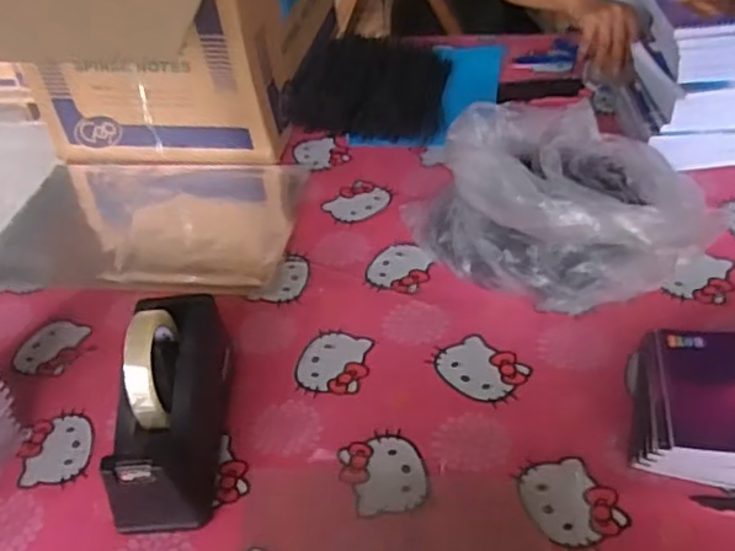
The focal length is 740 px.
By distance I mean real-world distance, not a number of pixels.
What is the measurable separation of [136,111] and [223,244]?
0.731ft

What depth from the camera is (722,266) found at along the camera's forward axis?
803 millimetres

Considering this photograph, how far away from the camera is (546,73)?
1.187 metres

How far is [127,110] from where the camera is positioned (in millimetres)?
1053

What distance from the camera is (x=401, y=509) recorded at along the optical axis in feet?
2.055

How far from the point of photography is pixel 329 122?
1064mm

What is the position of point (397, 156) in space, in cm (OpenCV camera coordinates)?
(4.1, -16.7, 104.3)

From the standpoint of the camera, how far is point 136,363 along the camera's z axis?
62.3cm

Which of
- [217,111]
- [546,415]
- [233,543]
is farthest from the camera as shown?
[217,111]

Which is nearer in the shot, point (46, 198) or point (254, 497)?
point (254, 497)

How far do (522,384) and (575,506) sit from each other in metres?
0.137

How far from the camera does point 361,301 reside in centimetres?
82.2

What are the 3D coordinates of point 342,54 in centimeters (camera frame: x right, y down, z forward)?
(-3.8, -34.5, 116.1)

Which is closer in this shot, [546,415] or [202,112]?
[546,415]

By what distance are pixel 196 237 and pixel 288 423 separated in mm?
426

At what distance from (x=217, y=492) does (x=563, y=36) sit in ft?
3.196

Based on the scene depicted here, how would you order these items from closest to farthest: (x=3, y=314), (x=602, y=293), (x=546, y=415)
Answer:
(x=546, y=415), (x=602, y=293), (x=3, y=314)

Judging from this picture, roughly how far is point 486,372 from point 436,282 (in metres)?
0.141

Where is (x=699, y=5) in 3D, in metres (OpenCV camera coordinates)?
(0.392, -0.319, 0.877)

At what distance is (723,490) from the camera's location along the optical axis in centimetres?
60.9

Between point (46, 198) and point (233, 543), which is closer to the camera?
point (233, 543)

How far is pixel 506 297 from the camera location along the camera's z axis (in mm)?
805

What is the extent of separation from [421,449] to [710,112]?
544 mm
